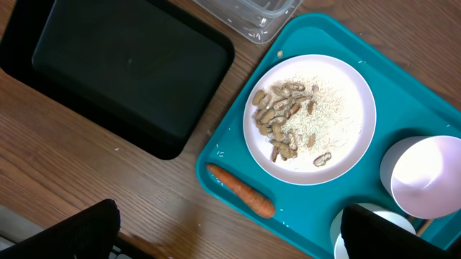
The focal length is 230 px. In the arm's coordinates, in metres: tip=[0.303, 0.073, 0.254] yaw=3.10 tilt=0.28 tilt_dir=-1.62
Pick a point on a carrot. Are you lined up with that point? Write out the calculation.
Carrot: at (241, 190)
Going straight down, the gripper lands at: (230, 123)
Offset right in the picture ≈ 0.018 m
Offset up in the picture ≈ -0.097 m
Picture right, in the arm's axes = (cos(yaw), sin(yaw)) = (cos(3.10), sin(3.10)) = (-0.999, 0.042)
Picture up, in the arm's axes = (-sin(yaw), cos(yaw)) = (-0.042, -0.999)
Move = offset right × picture right + offset up × picture up = 0.018 × (-0.999, 0.042) + (-0.097) × (-0.042, -0.999) = (-0.014, 0.098) m
Target = tip + move = (0.303, 0.073) + (-0.014, 0.098) = (0.289, 0.171) m
Distance to move = √((-0.014)² + 0.098²) = 0.099 m
Lined up (within 0.02 m)? 0.099 ≥ 0.02, so no
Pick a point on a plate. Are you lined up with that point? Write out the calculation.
Plate: at (310, 119)
Going straight down, the gripper lands at: (230, 123)
Offset right in the picture ≈ 0.113 m
Offset up in the picture ≈ 0.011 m
Picture right, in the arm's axes = (cos(yaw), sin(yaw)) = (cos(3.10), sin(3.10)) = (-0.999, 0.042)
Picture up, in the arm's axes = (-sin(yaw), cos(yaw)) = (-0.042, -0.999)
Move = offset right × picture right + offset up × picture up = 0.113 × (-0.999, 0.042) + 0.011 × (-0.042, -0.999) = (-0.113, -0.006) m
Target = tip + move = (0.303, 0.073) + (-0.113, -0.006) = (0.190, 0.067) m
Distance to move = √((-0.113)² + (-0.006)²) = 0.113 m
Lined up (within 0.02 m)? 0.113 ≥ 0.02, so no
